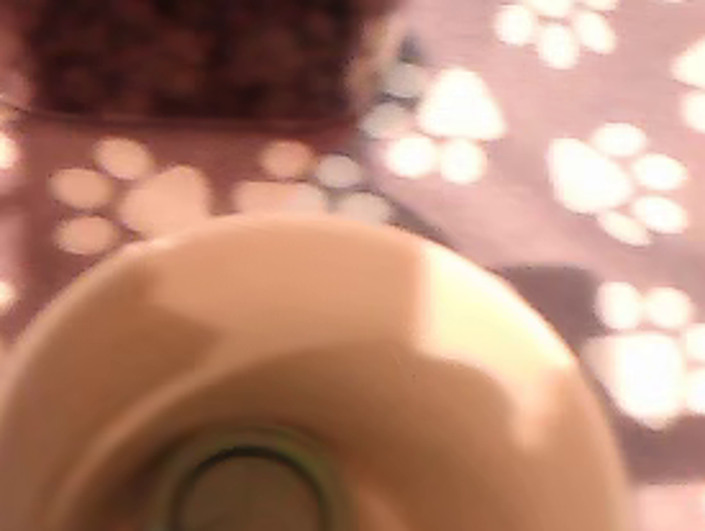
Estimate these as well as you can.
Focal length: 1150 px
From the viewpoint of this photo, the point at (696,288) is 25.1 cm away.
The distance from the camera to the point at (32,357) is 14.2 cm.
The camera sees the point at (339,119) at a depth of 25.6 cm.
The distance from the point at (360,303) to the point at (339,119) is 9.5 cm.
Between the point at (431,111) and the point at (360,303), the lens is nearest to the point at (360,303).
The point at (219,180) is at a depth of 24.6 cm.
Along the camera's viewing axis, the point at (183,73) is 23.3 cm out.
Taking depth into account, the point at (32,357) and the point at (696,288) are 15.8 cm apart.
